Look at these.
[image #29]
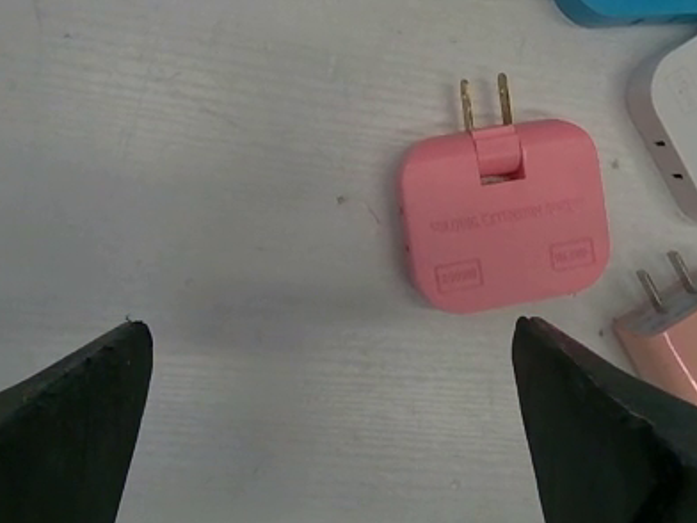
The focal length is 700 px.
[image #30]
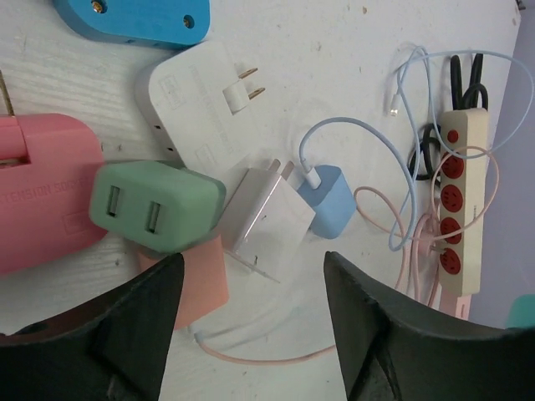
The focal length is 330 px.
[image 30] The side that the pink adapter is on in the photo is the left.
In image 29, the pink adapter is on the right.
